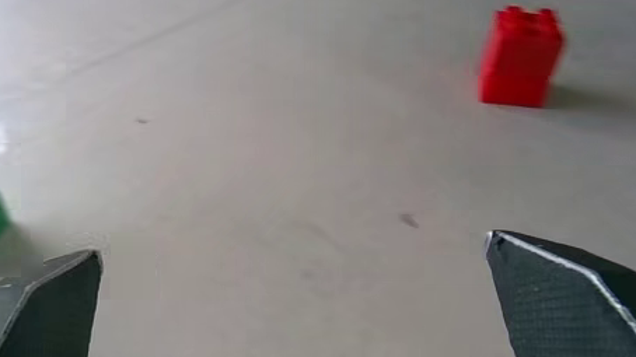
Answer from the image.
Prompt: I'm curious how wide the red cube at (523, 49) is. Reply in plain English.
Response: Width-wise, the red cube at (523, 49) comes in at 34 mm.

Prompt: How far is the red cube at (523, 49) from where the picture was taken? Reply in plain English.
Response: The distance between the lens and the red cube at (523, 49) is 264 mm.

